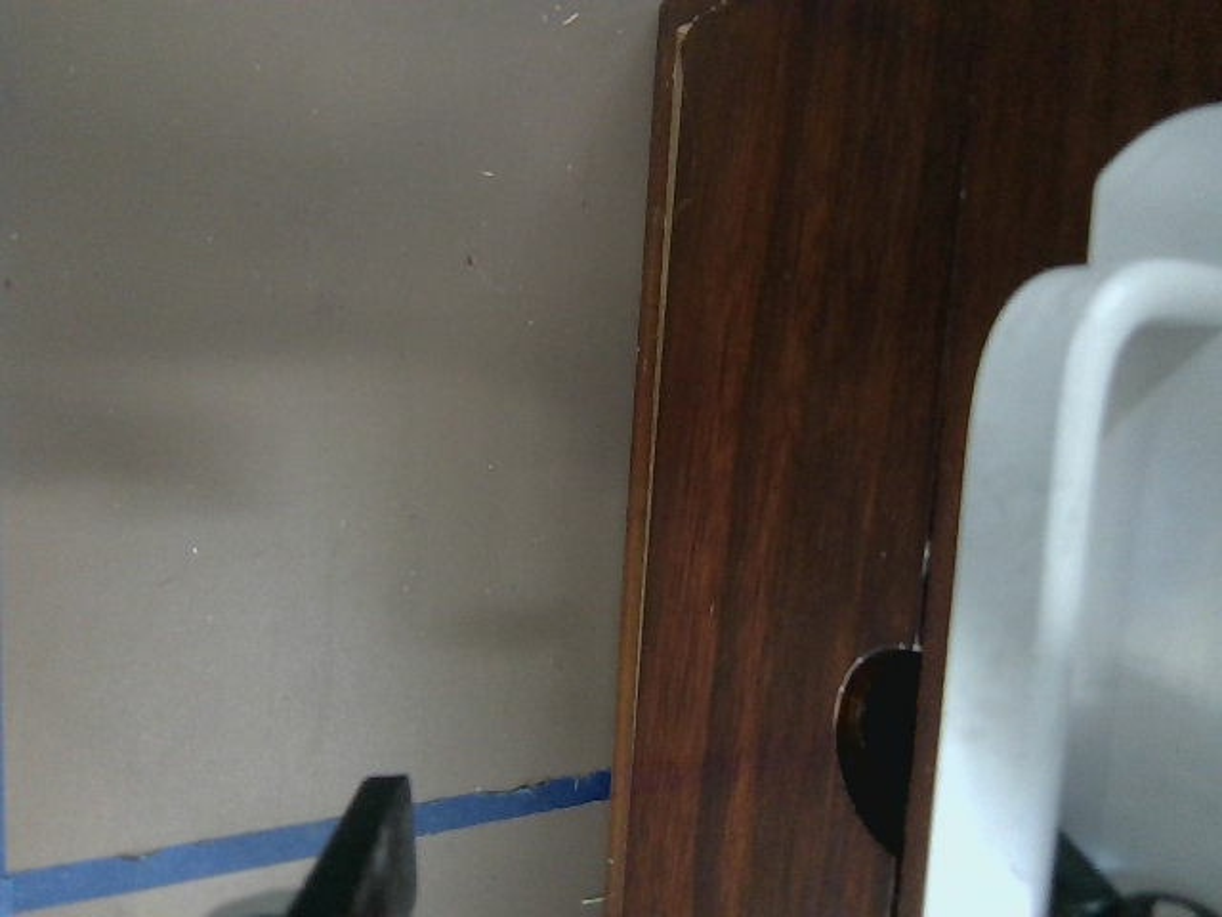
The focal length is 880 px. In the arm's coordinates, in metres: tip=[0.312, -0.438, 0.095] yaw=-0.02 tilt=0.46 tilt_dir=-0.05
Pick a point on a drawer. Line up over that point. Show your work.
Drawer: at (802, 478)
Spot straight below the gripper: (501, 635)
Offset right in the image ≈ 0.044 m
Offset up in the image ≈ 0.050 m
Image right, in the arm's axes = (cos(yaw), sin(yaw)) = (cos(-0.02), sin(-0.02)) = (1.000, -0.020)
Image up, in the arm's axes = (-sin(yaw), cos(yaw)) = (0.020, 1.000)
Move = offset right × image right + offset up × image up = 0.044 × (1.000, -0.020) + 0.050 × (0.020, 1.000) = (0.045, 0.049) m
New position = tip + move = (0.312, -0.438) + (0.045, 0.049) = (0.357, -0.389) m
Length of the move = √(0.045² + 0.049²) = 0.067 m
Lined up already (within 0.02 m)? 0.067 ≥ 0.02, so no
